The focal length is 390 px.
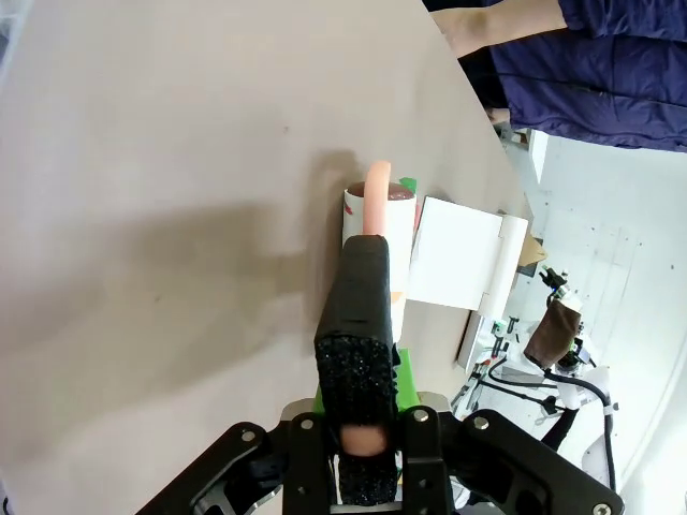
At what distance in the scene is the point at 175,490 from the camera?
0.077 m

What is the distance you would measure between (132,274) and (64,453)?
0.263ft

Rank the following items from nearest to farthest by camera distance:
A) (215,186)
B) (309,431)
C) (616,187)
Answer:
(309,431) → (215,186) → (616,187)

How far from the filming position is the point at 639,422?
128.08 inches

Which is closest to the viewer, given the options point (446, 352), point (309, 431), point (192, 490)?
point (192, 490)

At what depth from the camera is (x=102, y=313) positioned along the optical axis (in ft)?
0.397

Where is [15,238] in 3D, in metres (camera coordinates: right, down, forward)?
(-0.101, -0.012, 0.085)

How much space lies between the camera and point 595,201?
3.521 metres

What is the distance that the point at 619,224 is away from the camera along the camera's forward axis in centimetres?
339.3

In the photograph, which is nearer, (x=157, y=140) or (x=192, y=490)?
(x=192, y=490)

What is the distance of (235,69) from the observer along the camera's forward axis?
138 millimetres

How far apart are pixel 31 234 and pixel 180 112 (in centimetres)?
6.9

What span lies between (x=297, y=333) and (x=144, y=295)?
0.385 feet

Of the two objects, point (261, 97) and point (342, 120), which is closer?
point (261, 97)

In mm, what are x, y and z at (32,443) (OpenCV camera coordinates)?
(-119, 62, 100)

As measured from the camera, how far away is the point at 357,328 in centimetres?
10.1

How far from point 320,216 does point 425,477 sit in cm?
16.8

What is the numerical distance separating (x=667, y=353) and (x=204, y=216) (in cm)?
462.4

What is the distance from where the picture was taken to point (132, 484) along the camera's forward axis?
0.148 m

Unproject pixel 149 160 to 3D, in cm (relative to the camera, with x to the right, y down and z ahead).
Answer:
(-7.1, -4.2, 12.1)

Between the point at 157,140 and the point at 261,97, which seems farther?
the point at 261,97

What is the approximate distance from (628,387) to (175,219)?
4.607 m

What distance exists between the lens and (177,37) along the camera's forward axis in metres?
0.111
